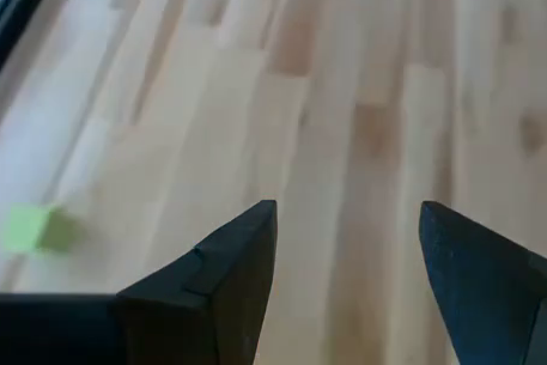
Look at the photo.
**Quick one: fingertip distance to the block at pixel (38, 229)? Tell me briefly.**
The block at pixel (38, 229) sits 25.8 cm from the gripper's fingertips.

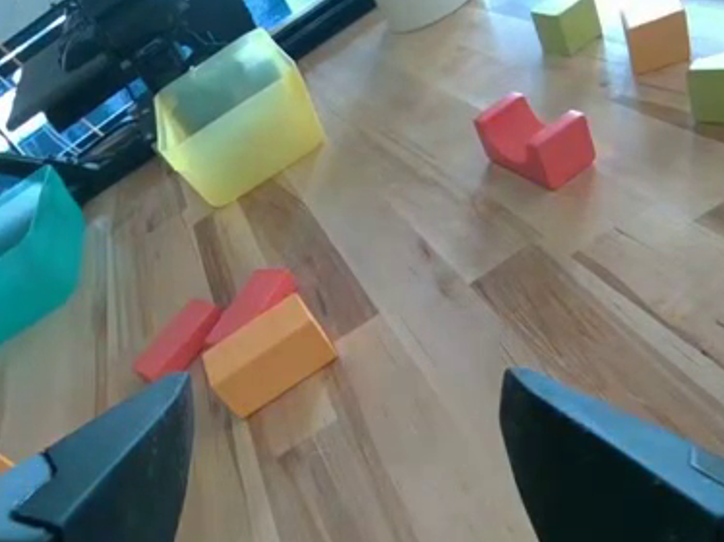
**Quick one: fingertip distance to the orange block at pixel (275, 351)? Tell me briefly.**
The orange block at pixel (275, 351) sits 20.5 cm from the gripper's fingertips.

